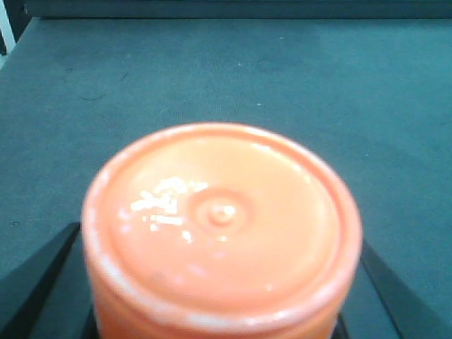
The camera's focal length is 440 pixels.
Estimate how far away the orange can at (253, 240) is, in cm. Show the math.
Actual size ≈ 5.0 cm
Endpoints: (84, 240), (360, 240)
Size in pixels = 360 - 84 = 276 px
Distance from the camera = focal length · actual size / size in pixels = 440 · 5.0 / 276 = 8.0 cm
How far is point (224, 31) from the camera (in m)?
0.86
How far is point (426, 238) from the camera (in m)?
0.50
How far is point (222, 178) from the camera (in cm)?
9.1
